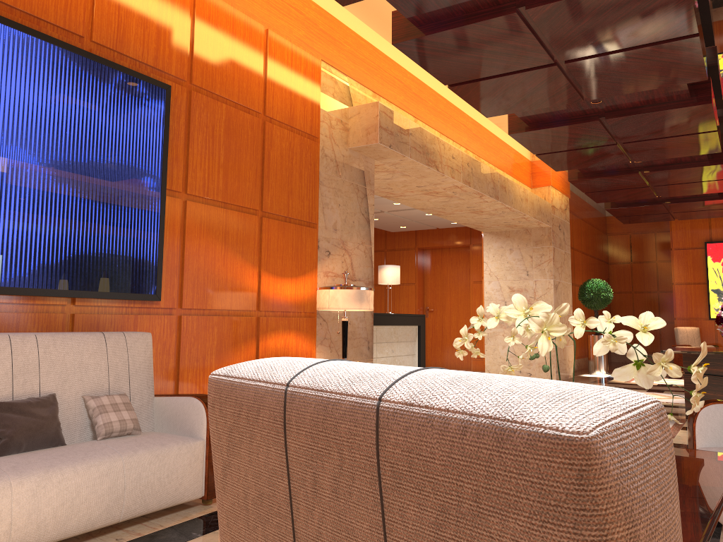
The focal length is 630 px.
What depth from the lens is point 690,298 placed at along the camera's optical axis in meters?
14.1

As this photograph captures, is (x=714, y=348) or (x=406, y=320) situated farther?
(x=406, y=320)

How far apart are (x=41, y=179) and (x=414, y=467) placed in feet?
11.4

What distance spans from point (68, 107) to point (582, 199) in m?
13.5

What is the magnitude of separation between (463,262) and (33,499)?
11.9m

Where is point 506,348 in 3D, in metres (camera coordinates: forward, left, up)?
(11.45, -2.66, -1.89)

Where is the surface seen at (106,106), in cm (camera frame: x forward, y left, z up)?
(379, 155, 84)

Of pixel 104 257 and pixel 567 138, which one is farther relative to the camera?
pixel 567 138

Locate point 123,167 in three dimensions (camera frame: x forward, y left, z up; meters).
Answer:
(3.87, 1.47, 0.49)

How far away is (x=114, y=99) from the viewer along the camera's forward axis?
151 inches

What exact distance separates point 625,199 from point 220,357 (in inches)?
361

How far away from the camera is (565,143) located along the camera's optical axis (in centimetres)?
793

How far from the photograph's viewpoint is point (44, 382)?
10.2 feet

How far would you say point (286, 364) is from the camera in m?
0.70

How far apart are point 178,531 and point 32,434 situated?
2.71ft

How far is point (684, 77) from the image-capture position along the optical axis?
5793mm

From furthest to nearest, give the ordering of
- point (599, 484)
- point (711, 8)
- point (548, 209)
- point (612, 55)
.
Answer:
point (548, 209), point (711, 8), point (612, 55), point (599, 484)

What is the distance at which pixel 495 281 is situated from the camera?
11.7 metres

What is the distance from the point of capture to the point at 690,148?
8.10m

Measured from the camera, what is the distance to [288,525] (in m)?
0.64

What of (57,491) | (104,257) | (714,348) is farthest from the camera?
(714,348)

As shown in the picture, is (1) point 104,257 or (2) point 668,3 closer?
(1) point 104,257

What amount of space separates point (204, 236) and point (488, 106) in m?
3.54
